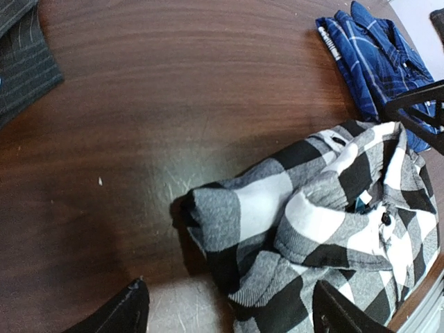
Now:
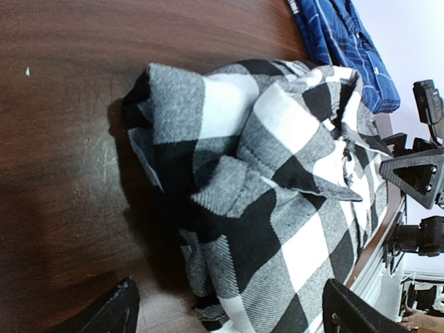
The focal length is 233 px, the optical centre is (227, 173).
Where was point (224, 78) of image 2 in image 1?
[258, 185]
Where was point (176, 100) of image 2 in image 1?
[217, 221]
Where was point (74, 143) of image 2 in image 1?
[146, 237]
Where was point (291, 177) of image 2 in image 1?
[322, 257]
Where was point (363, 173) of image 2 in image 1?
[406, 230]
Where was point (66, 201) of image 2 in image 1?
[144, 278]
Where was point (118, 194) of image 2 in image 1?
[183, 271]
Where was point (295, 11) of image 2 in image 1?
[337, 57]
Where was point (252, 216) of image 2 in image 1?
[278, 300]
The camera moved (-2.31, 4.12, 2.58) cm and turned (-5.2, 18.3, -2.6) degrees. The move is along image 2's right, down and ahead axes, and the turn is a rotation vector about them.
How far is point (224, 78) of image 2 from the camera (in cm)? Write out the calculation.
Match in image 1: (258, 185)
Lens distortion: too large to triangulate
Depth ≈ 10.7 cm
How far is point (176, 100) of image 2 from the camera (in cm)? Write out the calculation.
Match in image 1: (217, 221)
Lens distortion: small
With the camera's turn undone = (217, 221) rotated by (5.2, -18.3, 2.6) degrees = (138, 199)
Disparity in y = 199 - 100 = 99 px
Pixels from centre = 199 - 173 = 26 px
Depth = (focal length × move down - pixels from centre × move ahead) / disparity = (233 × 4.12 - 26 × 2.58) / 99 = (959.96 - 67.08) / 99 = 892.88 / 99 = 9.0 cm
